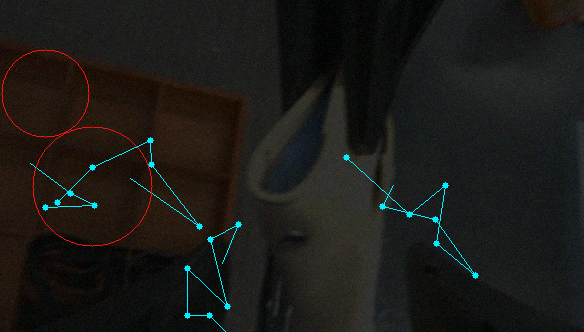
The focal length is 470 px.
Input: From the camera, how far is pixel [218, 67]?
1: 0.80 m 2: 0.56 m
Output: 2
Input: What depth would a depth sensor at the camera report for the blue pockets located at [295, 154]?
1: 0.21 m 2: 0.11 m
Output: 2
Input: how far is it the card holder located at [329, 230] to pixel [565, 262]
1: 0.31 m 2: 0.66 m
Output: 2
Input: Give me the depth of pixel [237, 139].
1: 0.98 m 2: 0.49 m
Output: 2
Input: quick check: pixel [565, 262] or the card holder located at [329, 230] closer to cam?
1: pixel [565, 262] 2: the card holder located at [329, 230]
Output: 2
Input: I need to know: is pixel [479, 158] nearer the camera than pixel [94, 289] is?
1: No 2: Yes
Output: 1
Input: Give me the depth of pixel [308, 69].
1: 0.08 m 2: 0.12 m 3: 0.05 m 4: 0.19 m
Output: 2
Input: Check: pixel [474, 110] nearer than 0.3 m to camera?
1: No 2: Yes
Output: 1
